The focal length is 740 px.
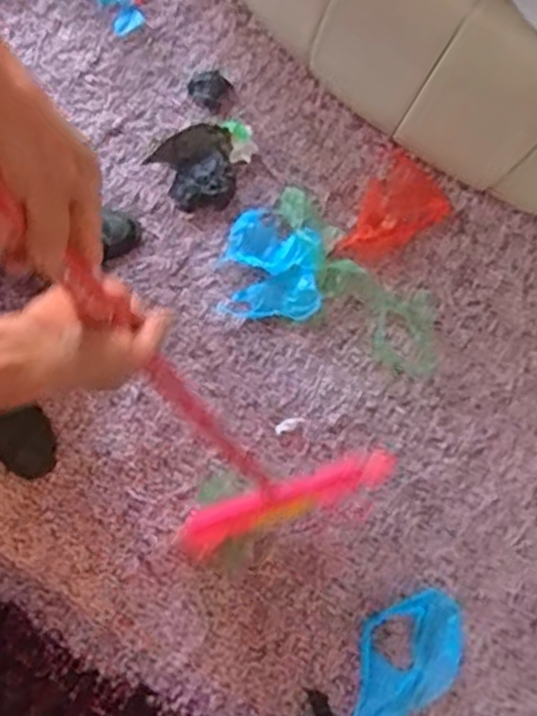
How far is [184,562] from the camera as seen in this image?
1.160 meters

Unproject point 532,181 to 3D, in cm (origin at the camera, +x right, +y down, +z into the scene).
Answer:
(41.1, -28.0, 120.4)

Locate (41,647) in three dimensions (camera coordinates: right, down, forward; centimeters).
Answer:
(-34.3, 43.3, 110.8)

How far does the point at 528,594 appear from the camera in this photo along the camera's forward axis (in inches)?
47.93

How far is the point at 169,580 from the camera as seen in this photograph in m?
1.150

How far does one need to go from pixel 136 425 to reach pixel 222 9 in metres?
0.761

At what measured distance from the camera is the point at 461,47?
1013 mm

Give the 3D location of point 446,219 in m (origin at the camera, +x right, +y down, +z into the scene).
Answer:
(0.300, -0.241, 1.301)

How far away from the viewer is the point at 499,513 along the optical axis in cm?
122.9

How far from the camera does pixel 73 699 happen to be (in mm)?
1100

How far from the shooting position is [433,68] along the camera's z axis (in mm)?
1064

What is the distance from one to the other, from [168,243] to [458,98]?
0.503 m

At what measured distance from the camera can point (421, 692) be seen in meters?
1.164

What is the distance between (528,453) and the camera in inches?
49.13

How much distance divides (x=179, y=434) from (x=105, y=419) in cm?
12.0

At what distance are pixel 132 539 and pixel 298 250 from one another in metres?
0.530

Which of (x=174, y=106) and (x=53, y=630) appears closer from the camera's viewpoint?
(x=53, y=630)

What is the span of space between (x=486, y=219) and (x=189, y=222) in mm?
510

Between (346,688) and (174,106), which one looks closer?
(346,688)

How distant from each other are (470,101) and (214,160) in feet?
1.383
